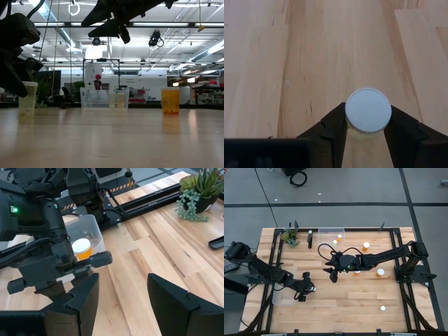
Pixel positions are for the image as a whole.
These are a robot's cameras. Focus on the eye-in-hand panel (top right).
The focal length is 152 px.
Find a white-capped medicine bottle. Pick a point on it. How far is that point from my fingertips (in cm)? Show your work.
Where the fingertips would meet: pixel (366, 111), depth ≈ 11.0 cm
White-capped medicine bottle: pixel (368, 111), depth ≈ 8.4 cm
Forward = object depth - fingertip depth = 8.4 - 11.0 = -2.6 cm
Right of the fingertips ≈ -0.2 cm
Down from the fingertips ≈ -0.5 cm
Distance = √(forward² + right² + down²) = √((-2.6)² + (-0.2)² + (-0.5)²) = 2.7 cm
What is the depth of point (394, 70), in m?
0.166
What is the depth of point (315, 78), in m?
0.161
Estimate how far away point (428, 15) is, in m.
0.200
